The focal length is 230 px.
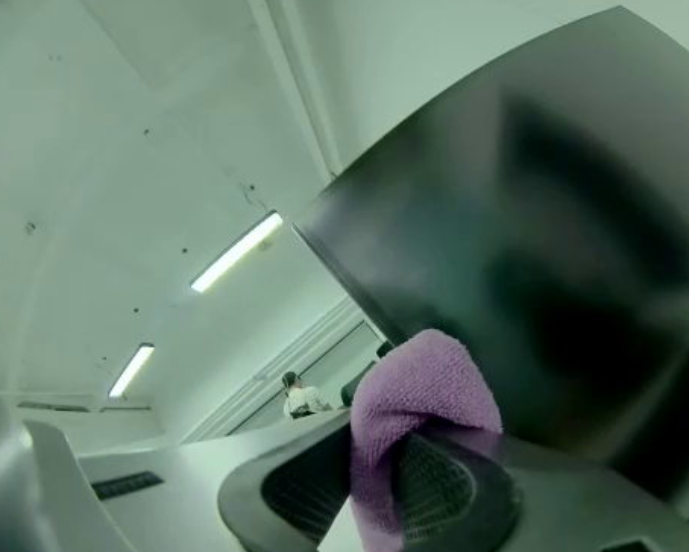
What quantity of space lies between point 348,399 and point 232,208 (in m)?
2.409

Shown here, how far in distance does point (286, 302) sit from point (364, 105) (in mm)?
2855

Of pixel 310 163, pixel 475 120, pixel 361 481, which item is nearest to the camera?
pixel 361 481

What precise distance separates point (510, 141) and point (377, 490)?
0.190 m

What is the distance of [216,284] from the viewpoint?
315.2 centimetres

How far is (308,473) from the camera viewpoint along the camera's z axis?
70 mm

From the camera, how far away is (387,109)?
154.0 cm

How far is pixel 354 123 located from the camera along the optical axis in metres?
2.070

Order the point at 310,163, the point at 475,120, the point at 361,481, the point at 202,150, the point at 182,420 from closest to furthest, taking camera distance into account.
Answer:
the point at 361,481 → the point at 475,120 → the point at 202,150 → the point at 310,163 → the point at 182,420

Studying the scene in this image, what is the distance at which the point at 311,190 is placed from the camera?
3.076 metres

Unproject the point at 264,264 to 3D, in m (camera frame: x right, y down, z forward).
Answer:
(-1.218, -0.184, 3.483)

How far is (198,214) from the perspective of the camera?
2353 mm

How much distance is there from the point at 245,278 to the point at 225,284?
0.307 m

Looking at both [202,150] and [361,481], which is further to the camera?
[202,150]

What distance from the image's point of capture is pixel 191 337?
11.275ft

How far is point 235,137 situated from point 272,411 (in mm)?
3909

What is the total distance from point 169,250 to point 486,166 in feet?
10.202

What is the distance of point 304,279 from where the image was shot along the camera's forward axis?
3.680 metres

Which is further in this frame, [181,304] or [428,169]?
[181,304]

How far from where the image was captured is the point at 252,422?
11.356 ft

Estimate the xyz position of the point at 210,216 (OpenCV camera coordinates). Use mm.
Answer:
(-1530, -698, 2465)

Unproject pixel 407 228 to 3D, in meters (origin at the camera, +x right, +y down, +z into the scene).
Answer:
(0.030, -0.024, 0.108)

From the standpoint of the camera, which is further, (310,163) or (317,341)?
(317,341)
